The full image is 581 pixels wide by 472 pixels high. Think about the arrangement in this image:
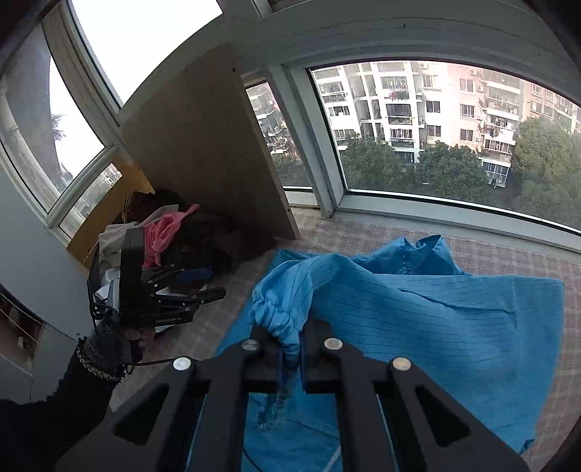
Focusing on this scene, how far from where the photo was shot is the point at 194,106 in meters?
0.325

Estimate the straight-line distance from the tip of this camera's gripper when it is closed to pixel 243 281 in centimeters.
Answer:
34.6

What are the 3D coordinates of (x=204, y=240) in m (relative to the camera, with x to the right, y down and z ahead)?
(-0.177, -0.004, 0.431)

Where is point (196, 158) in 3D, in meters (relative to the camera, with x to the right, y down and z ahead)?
(-0.208, -0.182, 0.431)

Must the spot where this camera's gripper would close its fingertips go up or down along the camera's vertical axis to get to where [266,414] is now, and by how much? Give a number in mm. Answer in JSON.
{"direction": "down", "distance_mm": 222}

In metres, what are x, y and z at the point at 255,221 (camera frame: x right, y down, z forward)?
(-0.082, -0.047, 0.495)

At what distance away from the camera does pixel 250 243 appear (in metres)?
0.516

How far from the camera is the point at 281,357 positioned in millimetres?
79

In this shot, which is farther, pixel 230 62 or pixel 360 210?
pixel 360 210

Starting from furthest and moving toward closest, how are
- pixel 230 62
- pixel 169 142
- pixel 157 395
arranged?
pixel 169 142 → pixel 230 62 → pixel 157 395

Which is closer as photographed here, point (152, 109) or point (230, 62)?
point (230, 62)

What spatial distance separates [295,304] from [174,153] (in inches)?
20.37

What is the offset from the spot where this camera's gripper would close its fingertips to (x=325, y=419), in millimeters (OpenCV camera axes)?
(45, 210, 106)

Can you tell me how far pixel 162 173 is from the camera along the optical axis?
54.4 centimetres

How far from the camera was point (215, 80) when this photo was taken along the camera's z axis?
0.267 meters

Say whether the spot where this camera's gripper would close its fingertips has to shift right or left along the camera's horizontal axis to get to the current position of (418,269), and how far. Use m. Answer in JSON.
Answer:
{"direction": "right", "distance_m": 0.207}

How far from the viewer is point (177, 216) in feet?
1.329

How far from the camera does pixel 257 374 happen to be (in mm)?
70

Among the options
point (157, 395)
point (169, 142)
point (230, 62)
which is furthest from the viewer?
point (169, 142)

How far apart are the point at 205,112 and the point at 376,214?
1.278 feet

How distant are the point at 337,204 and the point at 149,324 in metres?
0.422

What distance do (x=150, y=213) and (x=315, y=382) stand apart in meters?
0.643

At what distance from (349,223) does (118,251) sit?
58.1cm

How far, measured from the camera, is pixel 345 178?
472 mm

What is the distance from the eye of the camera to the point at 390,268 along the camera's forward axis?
1.143 feet

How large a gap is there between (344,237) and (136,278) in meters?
0.371
